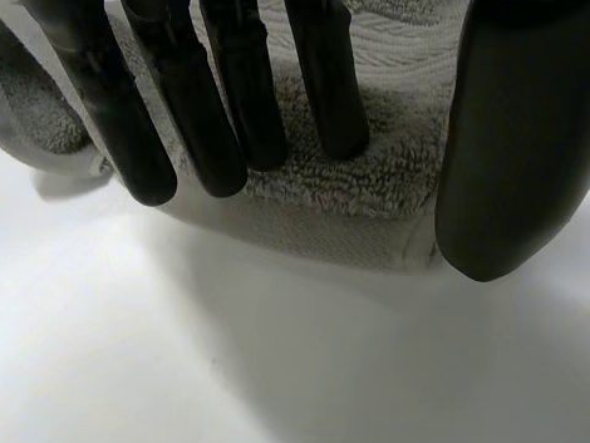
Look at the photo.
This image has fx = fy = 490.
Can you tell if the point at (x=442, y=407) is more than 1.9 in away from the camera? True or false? true
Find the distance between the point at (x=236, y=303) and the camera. Roughly 15.2 cm from the viewpoint.
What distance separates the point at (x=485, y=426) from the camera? It's roughly 10.5 cm from the lens.
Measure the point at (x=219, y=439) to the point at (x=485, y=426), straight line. I get 6.6 cm.
